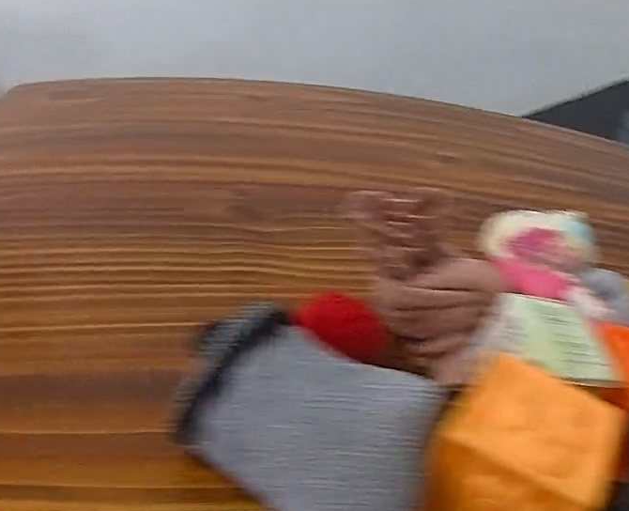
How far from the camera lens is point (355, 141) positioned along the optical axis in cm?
53.7

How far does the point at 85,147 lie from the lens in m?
0.47

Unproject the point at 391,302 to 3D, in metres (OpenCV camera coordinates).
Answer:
(0.037, 0.023, 0.275)

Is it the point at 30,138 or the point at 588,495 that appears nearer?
the point at 588,495

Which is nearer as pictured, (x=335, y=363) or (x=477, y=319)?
(x=335, y=363)

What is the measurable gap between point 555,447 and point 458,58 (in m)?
1.81

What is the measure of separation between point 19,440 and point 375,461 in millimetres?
151

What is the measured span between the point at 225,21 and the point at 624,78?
4.390 ft

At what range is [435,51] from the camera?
177.2 centimetres

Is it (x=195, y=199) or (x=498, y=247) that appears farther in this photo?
(x=195, y=199)

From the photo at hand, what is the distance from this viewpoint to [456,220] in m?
0.42

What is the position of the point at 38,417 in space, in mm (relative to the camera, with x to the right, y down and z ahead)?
(-122, 62, 224)

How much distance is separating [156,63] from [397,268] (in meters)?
1.75

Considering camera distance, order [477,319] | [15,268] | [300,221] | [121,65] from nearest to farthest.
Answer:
[477,319] → [15,268] → [300,221] → [121,65]

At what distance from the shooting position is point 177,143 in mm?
490

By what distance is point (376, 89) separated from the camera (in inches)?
72.67

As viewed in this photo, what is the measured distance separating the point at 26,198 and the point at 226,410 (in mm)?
282

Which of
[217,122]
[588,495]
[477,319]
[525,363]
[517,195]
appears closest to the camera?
[588,495]

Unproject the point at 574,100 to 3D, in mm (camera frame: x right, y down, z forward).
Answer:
(860, -575, 1828)

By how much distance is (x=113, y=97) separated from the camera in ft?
1.96

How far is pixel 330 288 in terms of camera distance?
325 mm

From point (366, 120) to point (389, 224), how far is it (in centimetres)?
35.6

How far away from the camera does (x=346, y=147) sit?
52.0cm
